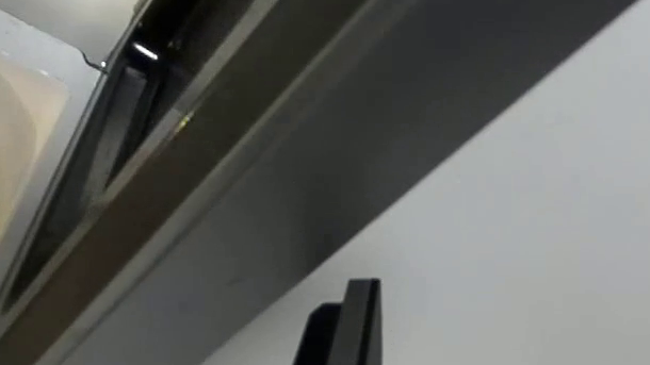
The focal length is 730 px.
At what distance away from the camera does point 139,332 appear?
6.03 inches

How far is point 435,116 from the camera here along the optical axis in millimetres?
110

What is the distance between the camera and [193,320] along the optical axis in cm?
15.0

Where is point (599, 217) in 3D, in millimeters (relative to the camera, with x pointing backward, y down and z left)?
(-489, 24, -192)

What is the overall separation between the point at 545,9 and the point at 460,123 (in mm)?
22

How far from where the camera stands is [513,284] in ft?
1.791

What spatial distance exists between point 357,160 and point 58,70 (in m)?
0.307

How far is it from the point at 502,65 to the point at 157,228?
6.9cm

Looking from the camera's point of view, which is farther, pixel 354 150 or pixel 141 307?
pixel 141 307

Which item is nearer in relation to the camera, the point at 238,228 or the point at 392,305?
the point at 238,228

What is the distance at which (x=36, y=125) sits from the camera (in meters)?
0.401

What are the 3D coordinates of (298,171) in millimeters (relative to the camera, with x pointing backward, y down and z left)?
(-119, -2, 4)

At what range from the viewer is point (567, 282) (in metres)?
0.540

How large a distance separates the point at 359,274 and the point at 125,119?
0.842 ft

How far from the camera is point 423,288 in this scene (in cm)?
55.6

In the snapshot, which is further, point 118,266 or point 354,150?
point 118,266

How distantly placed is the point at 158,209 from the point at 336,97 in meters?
0.048

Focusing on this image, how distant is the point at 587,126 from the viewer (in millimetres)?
434

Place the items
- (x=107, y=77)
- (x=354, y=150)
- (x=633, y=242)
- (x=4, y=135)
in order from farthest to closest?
(x=633, y=242) > (x=4, y=135) > (x=107, y=77) > (x=354, y=150)

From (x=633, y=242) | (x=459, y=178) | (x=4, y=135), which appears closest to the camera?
(x=4, y=135)

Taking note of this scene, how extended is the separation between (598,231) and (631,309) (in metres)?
0.105

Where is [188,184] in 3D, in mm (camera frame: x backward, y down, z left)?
(-130, 1, 23)

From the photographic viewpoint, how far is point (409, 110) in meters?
0.109
